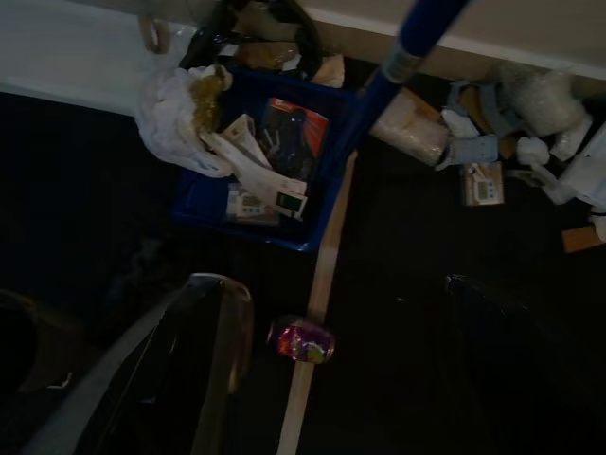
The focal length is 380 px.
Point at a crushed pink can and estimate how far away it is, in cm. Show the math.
Position in the image: (295, 336)
Opposite edges: (271, 325), (331, 355)
Size in the image = sqrt((331 - 271)**2 + (355 - 325)**2) = 67 px
Physical size ~ 10.9 cm
Distance from the camera = focal length * physical size / size in the image = 380 * 10.9 / 67 = 61.8 cm
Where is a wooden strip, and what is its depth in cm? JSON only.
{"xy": [329, 246], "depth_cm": 64.7}
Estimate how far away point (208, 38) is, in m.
0.624
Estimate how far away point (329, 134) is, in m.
0.637
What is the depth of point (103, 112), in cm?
68.7
